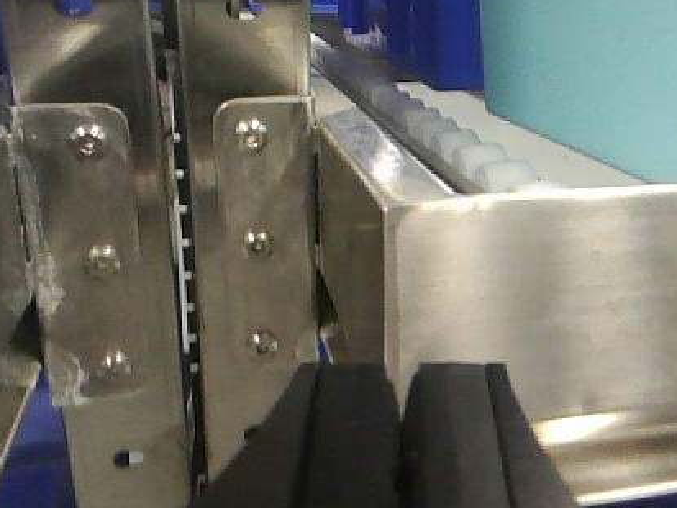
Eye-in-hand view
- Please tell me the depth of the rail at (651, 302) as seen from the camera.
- ~22.8 centimeters.
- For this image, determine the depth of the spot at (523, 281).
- ~22.0 centimeters.
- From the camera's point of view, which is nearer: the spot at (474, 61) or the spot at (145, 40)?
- The spot at (145, 40).
